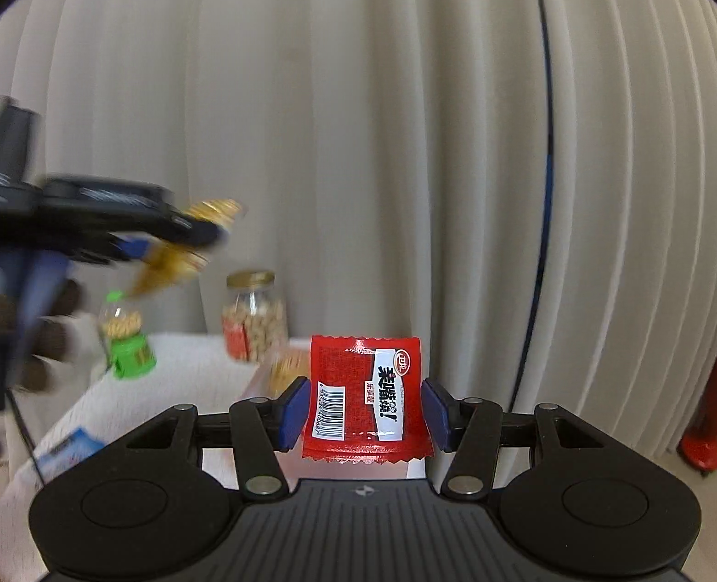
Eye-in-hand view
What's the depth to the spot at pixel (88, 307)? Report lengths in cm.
Estimated at 56.7 centimeters.
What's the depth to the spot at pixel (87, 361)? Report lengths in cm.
Estimated at 46.3 centimeters.
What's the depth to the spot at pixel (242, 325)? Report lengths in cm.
Estimated at 55.1 centimeters.
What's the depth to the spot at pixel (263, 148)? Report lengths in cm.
Estimated at 55.5 centimeters.
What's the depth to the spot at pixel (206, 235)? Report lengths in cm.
Estimated at 21.9 centimeters.
